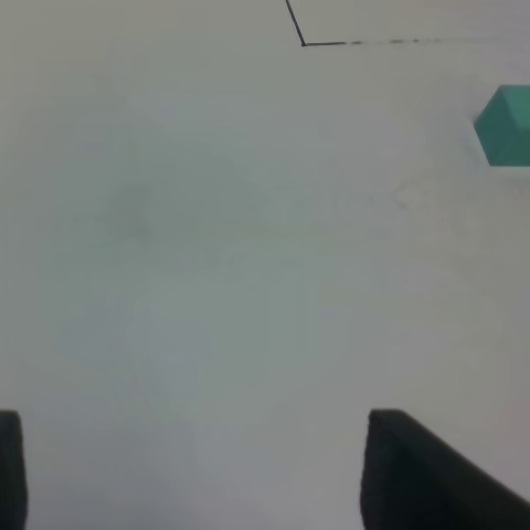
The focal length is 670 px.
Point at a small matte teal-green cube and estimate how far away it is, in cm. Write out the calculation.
Pixel: (501, 126)
Endpoints: (502, 86), (502, 165)
Size in the image = 165 - 86 = 79 px
Actual size: about 5.3 cm
Depth = focal length * actual size / size in the image = 670 * 5.3 / 79 = 44.9 cm
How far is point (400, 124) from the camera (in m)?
0.49
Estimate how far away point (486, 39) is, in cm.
54.3
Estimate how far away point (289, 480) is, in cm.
34.6
